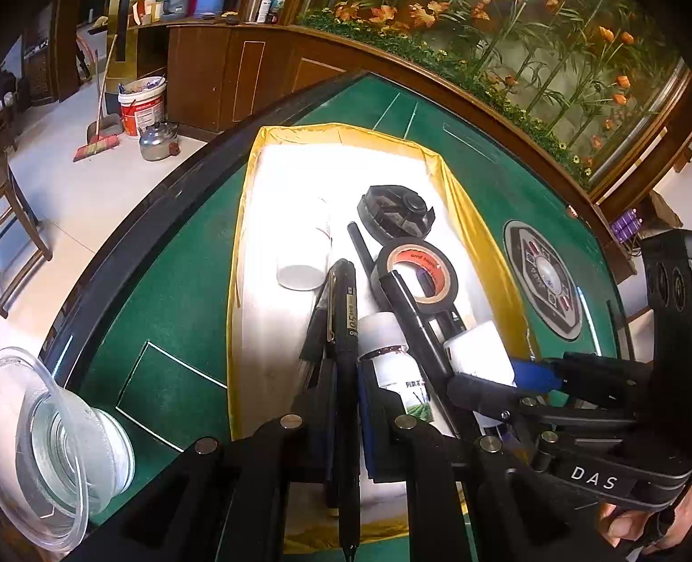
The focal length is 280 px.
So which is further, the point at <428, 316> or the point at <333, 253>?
The point at <333, 253>

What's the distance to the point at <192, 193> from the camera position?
182mm

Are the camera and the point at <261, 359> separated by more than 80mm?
Yes

